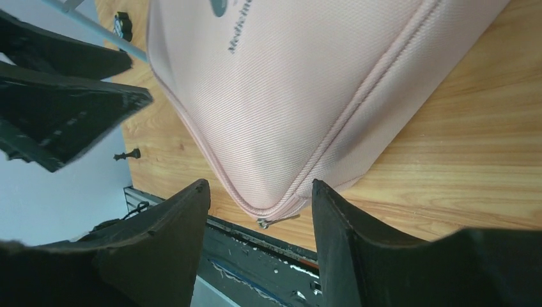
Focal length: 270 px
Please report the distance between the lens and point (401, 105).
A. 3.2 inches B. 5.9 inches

B

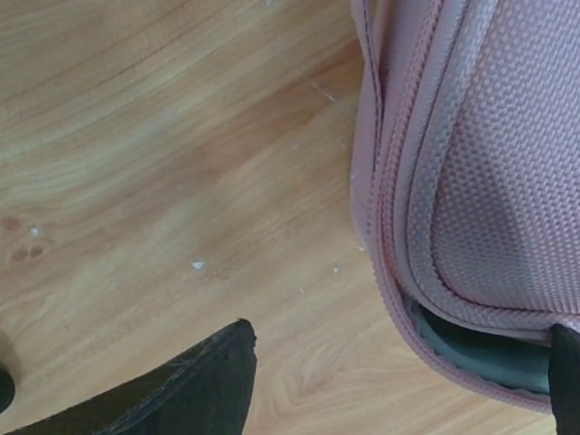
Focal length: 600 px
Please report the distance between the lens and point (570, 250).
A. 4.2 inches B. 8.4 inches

A

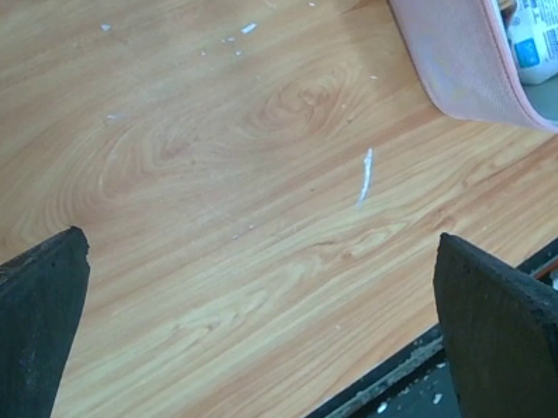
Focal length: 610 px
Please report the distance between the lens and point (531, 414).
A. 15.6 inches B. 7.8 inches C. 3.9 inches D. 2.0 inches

C

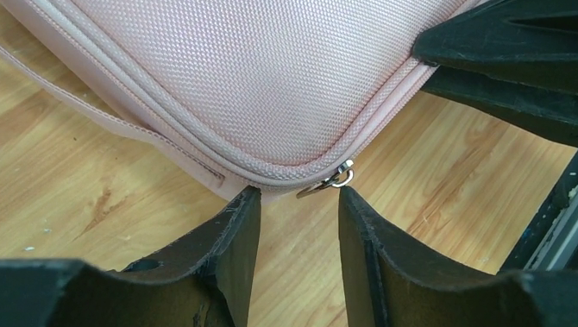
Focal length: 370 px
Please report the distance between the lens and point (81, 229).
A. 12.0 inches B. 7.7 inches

B

